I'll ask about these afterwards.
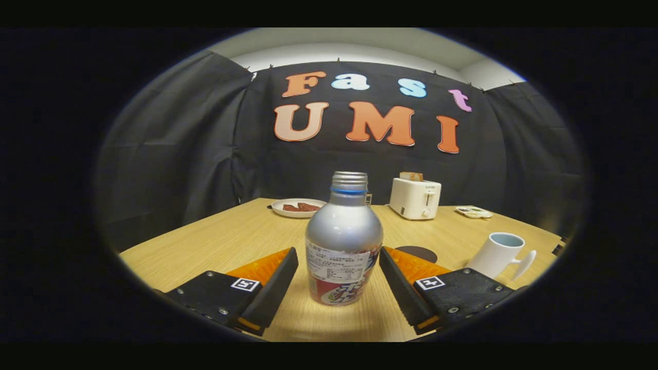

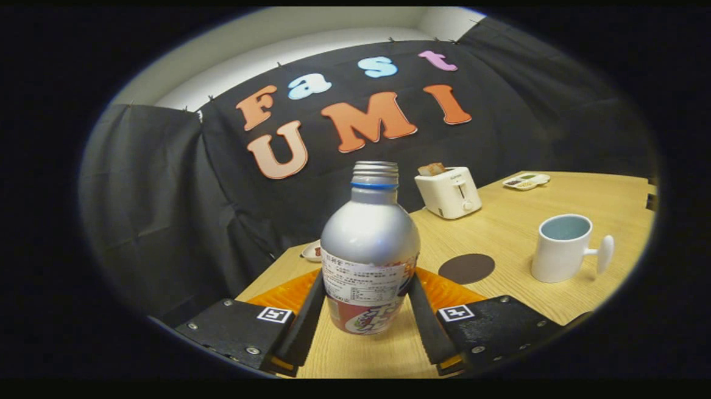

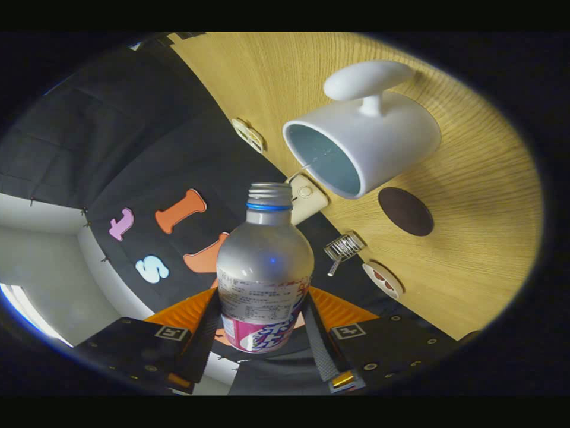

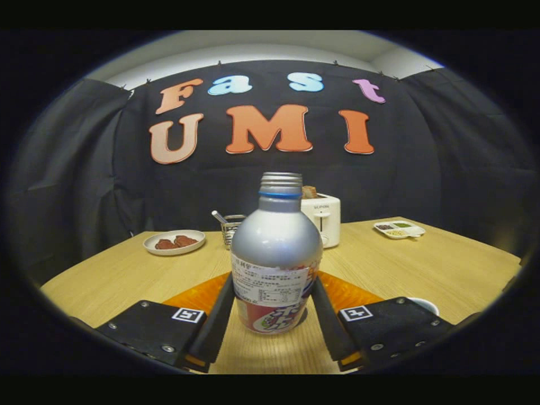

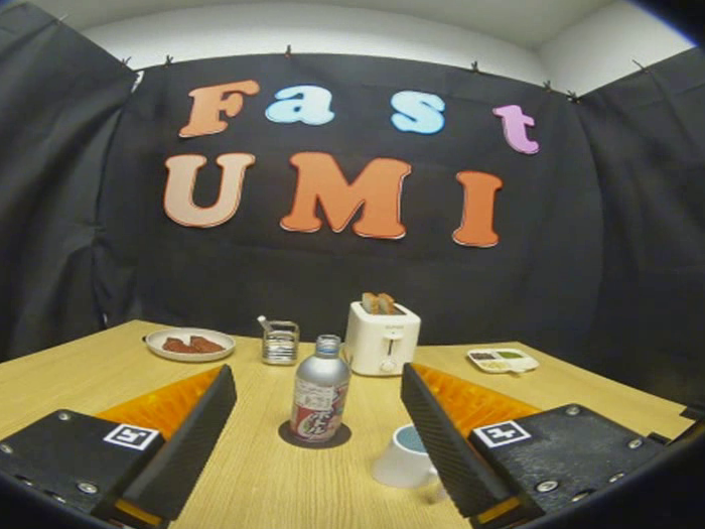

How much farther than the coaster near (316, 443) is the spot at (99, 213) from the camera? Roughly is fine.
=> Around 52 cm
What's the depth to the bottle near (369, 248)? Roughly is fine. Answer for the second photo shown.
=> Around 10 cm
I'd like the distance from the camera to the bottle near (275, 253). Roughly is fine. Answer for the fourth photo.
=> Around 10 cm
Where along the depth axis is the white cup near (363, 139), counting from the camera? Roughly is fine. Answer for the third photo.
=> Around 9 cm
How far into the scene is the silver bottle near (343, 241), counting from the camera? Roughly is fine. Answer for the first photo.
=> Around 12 cm
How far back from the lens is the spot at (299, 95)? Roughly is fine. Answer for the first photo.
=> Around 83 cm
